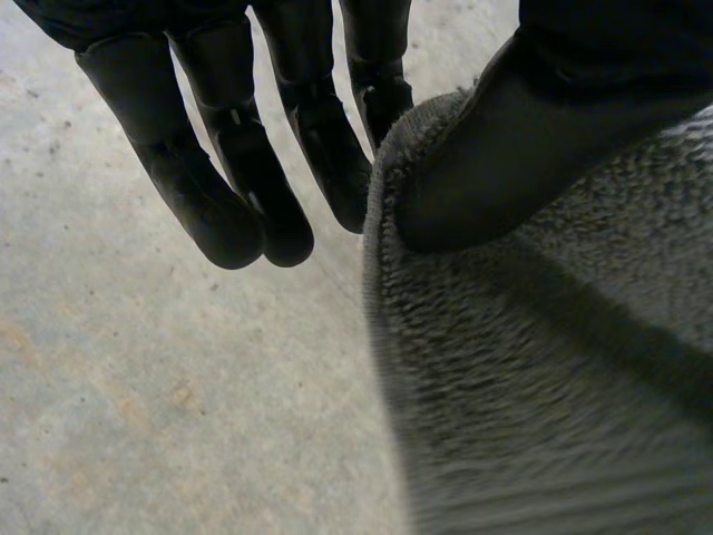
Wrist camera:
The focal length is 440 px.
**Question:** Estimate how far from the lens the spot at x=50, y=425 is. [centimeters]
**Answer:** 50.2 centimeters

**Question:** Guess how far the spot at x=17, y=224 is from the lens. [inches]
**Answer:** 21.4 inches

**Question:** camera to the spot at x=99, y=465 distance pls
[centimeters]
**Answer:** 50.2 centimeters

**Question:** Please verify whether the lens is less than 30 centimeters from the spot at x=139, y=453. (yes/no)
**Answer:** no

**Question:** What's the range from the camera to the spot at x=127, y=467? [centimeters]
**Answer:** 50.6 centimeters

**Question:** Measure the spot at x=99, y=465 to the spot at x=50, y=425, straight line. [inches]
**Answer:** 2.9 inches

